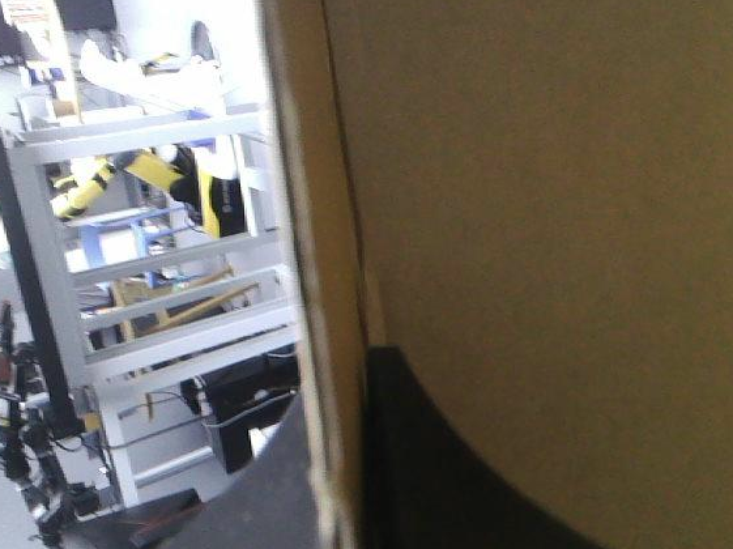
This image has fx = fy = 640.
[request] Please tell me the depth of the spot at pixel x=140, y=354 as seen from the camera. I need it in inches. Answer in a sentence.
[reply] The spot at pixel x=140, y=354 appears at a camera distance of 71.1 in.
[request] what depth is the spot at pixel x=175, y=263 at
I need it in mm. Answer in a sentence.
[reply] In this image, the depth of the spot at pixel x=175, y=263 is roughly 2886 mm.
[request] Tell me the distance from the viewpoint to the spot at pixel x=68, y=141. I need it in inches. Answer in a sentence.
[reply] The distance from the camera to the spot at pixel x=68, y=141 is 63.5 in.
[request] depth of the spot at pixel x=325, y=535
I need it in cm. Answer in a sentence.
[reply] From the viewpoint of this photo, the spot at pixel x=325, y=535 is 6.7 cm away.
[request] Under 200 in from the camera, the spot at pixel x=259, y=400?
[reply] Yes
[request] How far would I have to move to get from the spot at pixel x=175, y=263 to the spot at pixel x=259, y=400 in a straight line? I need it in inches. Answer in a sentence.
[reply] The spot at pixel x=259, y=400 lies at a distance from the spot at pixel x=175, y=263 of about 36.6 in.
